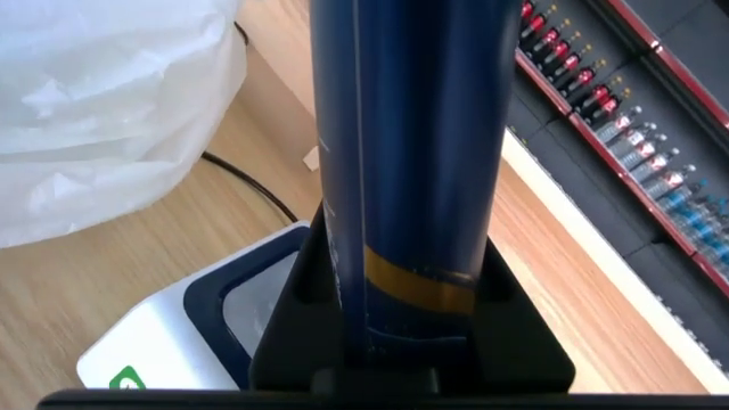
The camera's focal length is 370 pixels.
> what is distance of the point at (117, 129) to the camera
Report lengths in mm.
153 mm
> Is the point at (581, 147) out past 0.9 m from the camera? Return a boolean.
true
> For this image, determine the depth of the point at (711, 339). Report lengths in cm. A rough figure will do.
187 cm
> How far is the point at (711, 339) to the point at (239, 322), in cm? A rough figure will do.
256 cm
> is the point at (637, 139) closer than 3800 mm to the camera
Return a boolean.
true
